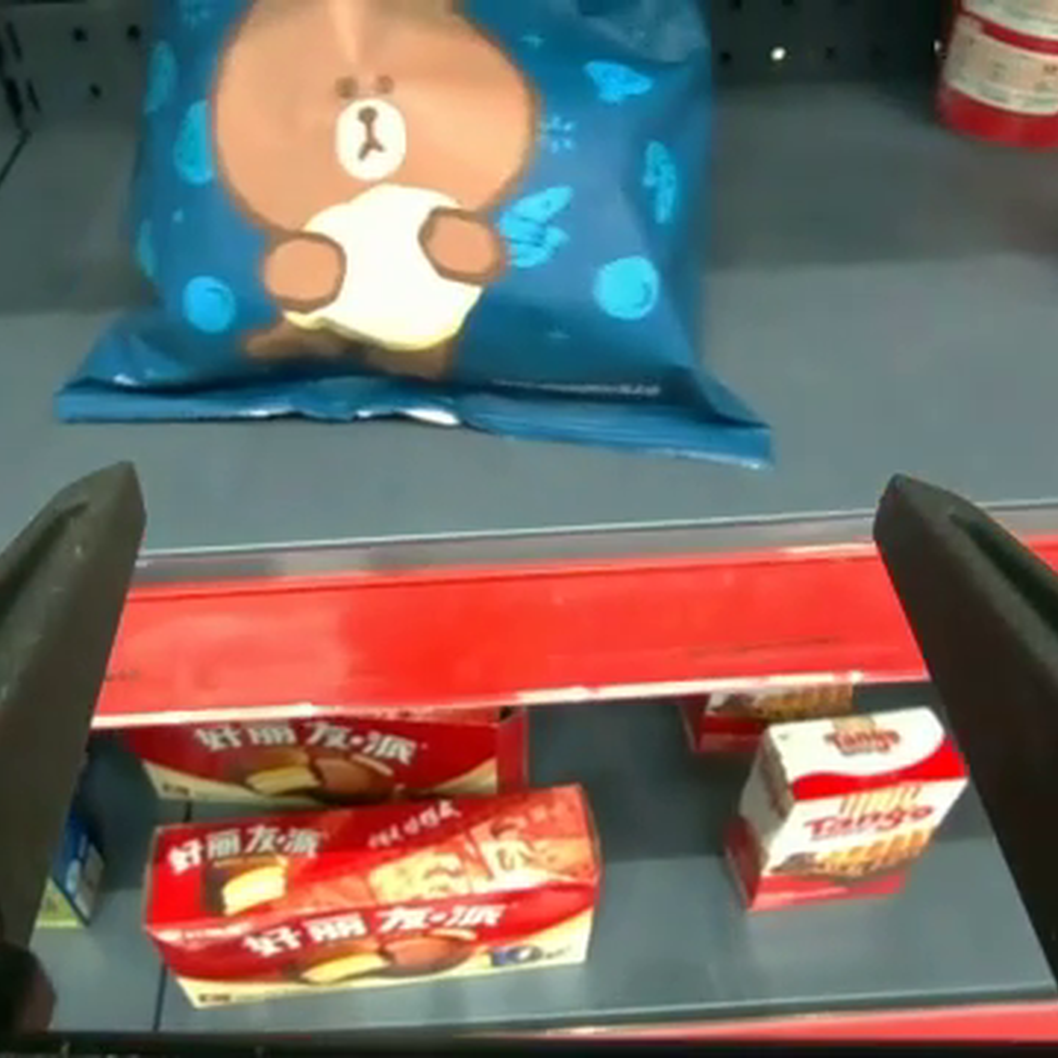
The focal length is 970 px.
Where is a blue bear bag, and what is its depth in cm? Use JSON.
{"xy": [424, 166], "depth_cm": 26.5}
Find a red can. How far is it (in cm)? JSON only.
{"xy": [1044, 57], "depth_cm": 38.0}
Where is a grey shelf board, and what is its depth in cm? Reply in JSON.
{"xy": [933, 339], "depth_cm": 31.5}
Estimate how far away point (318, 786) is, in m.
0.633
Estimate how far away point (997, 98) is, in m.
0.400
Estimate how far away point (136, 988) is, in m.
0.580
